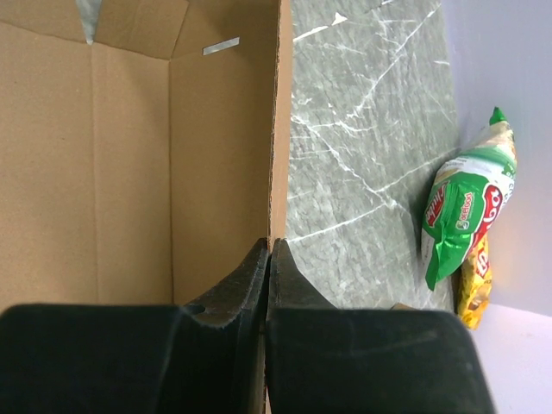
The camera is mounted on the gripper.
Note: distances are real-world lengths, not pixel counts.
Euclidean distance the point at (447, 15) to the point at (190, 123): 51.6 centimeters
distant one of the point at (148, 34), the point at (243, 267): the point at (148, 34)
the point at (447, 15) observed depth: 53.6 centimeters
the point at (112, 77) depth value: 20.6 centimeters
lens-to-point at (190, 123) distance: 22.0 centimeters
